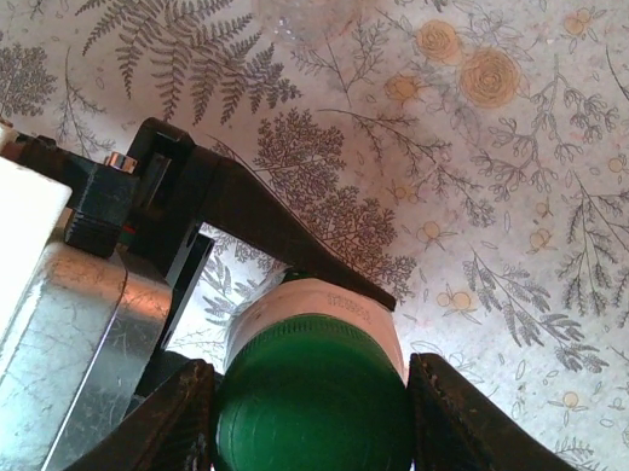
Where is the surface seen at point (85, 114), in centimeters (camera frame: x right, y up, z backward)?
(-14.9, 7.9, -29.8)

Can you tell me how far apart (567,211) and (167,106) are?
0.860 ft

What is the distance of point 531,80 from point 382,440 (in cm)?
28.2

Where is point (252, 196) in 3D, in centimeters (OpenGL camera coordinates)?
(-1.9, 1.2, -14.6)

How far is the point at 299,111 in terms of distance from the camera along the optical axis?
29.8cm

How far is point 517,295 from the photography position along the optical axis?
29.4 centimetres

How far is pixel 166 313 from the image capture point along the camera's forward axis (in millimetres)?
86

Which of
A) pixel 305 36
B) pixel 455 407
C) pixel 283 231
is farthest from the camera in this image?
pixel 305 36

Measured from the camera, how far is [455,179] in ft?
0.975

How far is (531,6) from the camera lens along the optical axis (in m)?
0.302

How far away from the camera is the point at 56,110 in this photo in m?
0.298

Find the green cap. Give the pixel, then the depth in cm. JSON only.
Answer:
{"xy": [310, 460], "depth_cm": 8.7}

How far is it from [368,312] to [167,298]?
5.2 cm

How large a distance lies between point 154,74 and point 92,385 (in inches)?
10.39

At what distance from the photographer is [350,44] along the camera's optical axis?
301mm

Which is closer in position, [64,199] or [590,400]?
[64,199]

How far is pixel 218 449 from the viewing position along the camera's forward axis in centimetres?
8.9

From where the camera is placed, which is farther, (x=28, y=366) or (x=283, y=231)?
(x=283, y=231)
